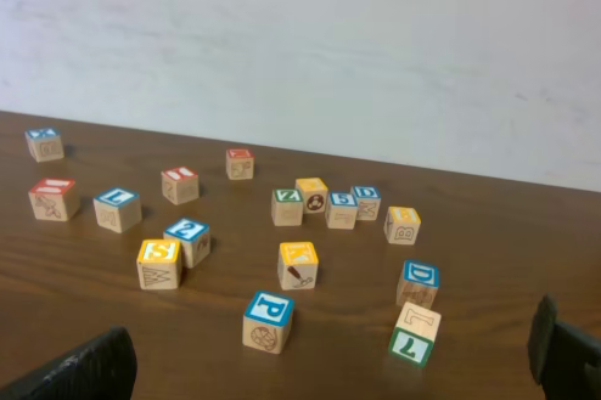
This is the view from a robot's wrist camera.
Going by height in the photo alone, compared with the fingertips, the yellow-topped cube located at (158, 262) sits higher.
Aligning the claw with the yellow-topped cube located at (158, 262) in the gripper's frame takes 137 mm left and 91 mm down.
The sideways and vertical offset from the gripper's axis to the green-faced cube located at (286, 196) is 49 mm left and 86 mm down.
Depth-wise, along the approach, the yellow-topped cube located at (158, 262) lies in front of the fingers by 198 mm.
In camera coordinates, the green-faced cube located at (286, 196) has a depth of 427 mm.
